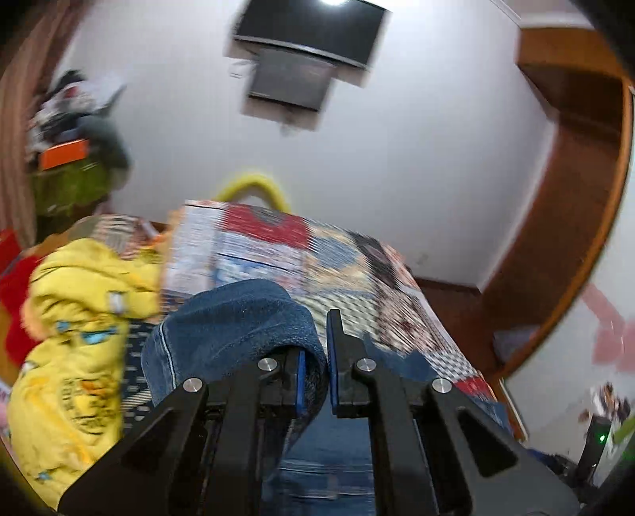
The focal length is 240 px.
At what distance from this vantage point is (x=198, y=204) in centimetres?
57.6

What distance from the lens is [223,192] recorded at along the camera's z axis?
1.274 m

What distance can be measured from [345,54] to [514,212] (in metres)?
1.854

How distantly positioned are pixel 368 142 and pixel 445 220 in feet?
2.697

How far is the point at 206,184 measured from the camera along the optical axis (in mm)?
1229

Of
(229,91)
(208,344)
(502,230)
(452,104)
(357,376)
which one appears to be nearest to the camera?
(357,376)

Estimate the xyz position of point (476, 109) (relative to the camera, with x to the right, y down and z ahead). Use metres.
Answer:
(1.034, -0.958, 1.120)

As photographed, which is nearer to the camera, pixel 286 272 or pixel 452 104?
pixel 286 272

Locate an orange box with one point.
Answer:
[64, 153]

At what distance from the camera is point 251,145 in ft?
3.803

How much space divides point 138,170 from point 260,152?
2.511 ft

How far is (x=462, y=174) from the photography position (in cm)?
138.1

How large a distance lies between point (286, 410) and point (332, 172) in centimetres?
134.8

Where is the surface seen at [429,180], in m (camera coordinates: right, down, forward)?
(0.713, -0.486, 1.387)

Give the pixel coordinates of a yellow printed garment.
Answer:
(75,341)

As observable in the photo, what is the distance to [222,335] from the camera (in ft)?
0.425

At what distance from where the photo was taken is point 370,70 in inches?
38.95

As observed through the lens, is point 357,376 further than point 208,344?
No

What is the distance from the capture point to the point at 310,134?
3.836ft
